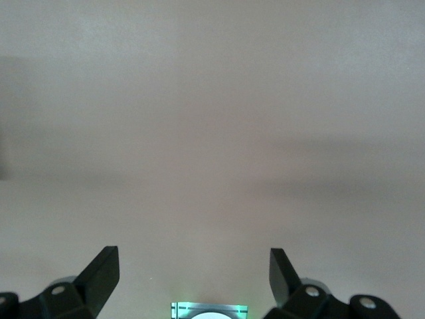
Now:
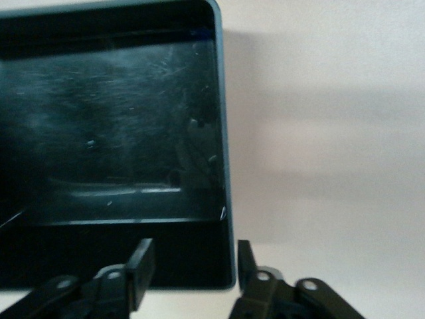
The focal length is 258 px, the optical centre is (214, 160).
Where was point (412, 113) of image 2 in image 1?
[362, 98]
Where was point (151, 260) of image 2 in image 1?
on the gripper
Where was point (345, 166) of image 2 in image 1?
[328, 129]
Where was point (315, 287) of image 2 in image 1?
on the gripper
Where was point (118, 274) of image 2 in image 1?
on the gripper
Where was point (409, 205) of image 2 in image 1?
[366, 154]
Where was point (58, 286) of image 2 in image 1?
on the gripper
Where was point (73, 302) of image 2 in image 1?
on the gripper
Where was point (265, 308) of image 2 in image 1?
on the gripper
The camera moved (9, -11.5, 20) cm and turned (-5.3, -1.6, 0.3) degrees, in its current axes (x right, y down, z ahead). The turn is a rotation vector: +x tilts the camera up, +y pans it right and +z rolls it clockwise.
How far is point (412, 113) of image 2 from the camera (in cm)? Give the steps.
In image 1: (362, 98)
Lens distortion: small
Without the rotation = (362, 98) rotated by (5.3, 1.6, -0.3) degrees = (376, 70)
Shift in y = 70 - 113 = -43 px
Pixels from centre = 70 - 160 = -90 px
Depth = (focal length * move down - pixels from centre * move ahead) / shift = (258 * (-11.5) - (-90) * 20) / (-43) = (-2967 - (-1800)) / (-43) = -1167 / (-43) = 27.1 cm
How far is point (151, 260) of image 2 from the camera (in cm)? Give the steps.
In image 1: it moves with the camera, so can't triangulate
Estimated depth ~ 15.1 cm
